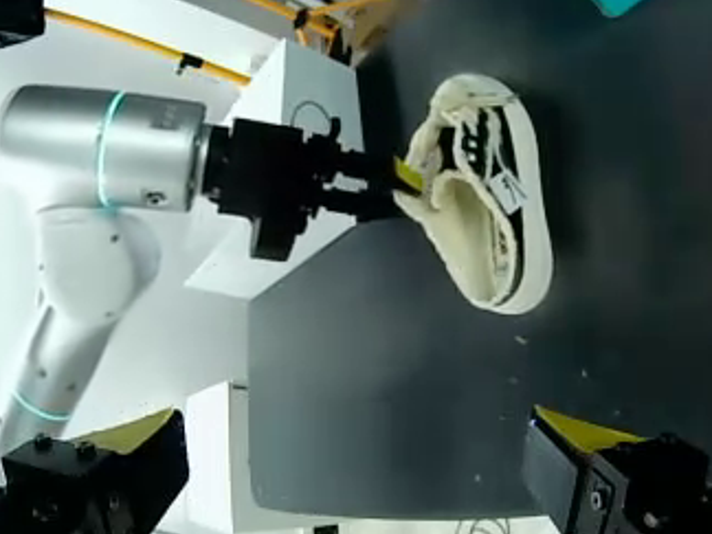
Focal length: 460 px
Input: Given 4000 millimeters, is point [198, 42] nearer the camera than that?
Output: yes
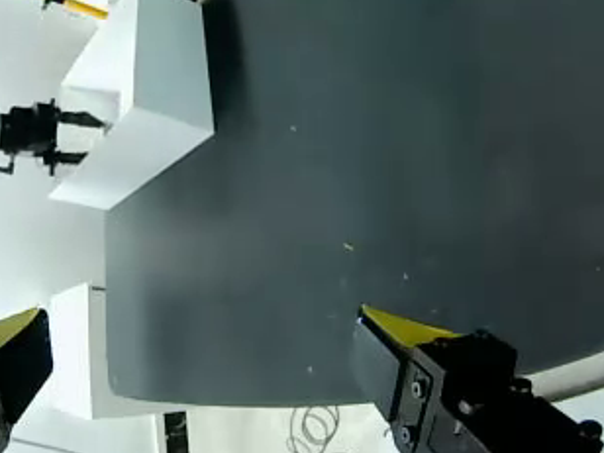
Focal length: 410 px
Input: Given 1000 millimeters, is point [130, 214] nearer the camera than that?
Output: yes
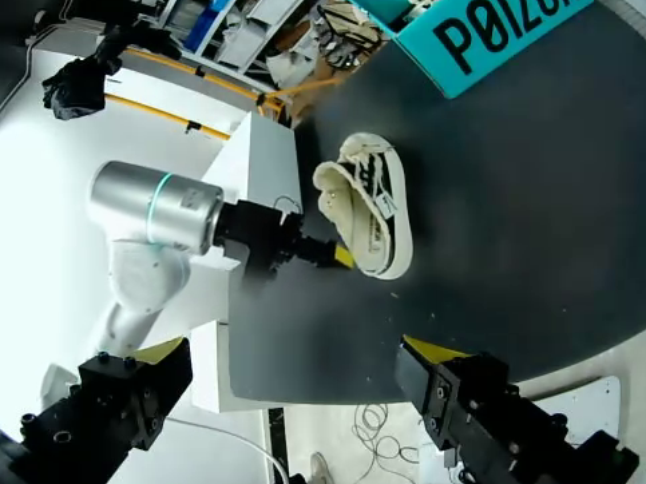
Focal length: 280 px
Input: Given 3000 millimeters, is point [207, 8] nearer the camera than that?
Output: yes
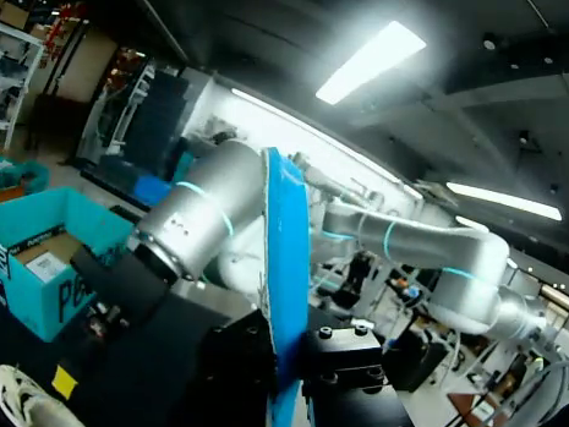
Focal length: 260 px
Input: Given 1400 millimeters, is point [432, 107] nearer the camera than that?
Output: no
